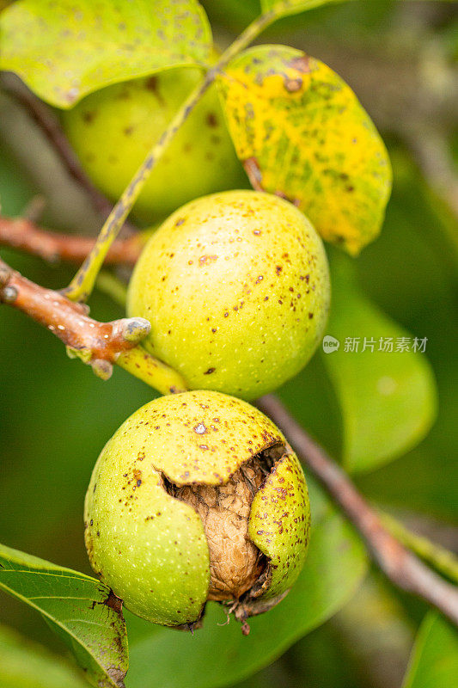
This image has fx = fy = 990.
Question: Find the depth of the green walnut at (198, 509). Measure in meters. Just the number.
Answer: 0.181

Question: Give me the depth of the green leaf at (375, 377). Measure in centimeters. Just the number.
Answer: 26.9

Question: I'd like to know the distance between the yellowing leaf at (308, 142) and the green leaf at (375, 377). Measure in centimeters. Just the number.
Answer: 7.8

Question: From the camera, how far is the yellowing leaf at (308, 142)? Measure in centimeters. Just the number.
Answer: 21.8

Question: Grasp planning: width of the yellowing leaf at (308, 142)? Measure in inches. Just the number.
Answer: 1.2

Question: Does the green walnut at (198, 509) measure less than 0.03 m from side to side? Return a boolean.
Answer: False

